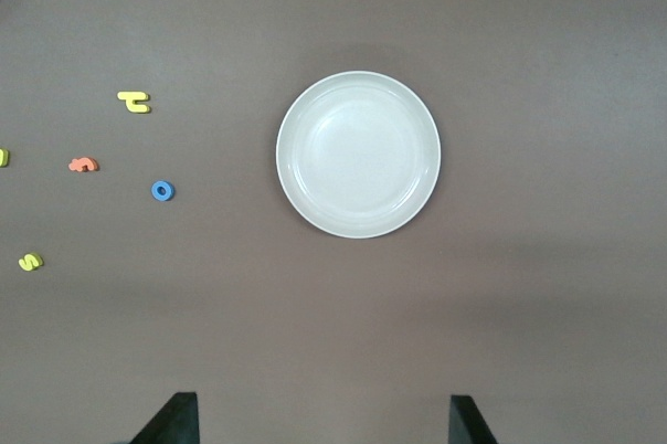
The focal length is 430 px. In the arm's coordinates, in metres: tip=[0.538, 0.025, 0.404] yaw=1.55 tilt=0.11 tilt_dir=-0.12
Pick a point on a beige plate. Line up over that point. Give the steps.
Beige plate: pixel (359, 152)
Going straight down, the gripper lands at: (347, 226)
Offset right in the image ≈ 0.016 m
Offset up in the image ≈ 0.091 m
Image right, in the arm's axes = (cos(yaw), sin(yaw)) = (cos(1.55), sin(1.55)) = (0.021, 1.000)
Image up, in the arm's axes = (-sin(yaw), cos(yaw)) = (-1.000, 0.021)
Move = offset right × image right + offset up × image up = 0.016 × (0.021, 1.000) + 0.091 × (-1.000, 0.021) = (-0.091, 0.018) m
New position = tip + move = (0.538, 0.025) + (-0.091, 0.018) = (0.447, 0.043) m
Distance to move = √((-0.091)² + 0.018²) = 0.093 m
Lined up before the move (within 0.02 m)? 0.093 ≥ 0.02, so no
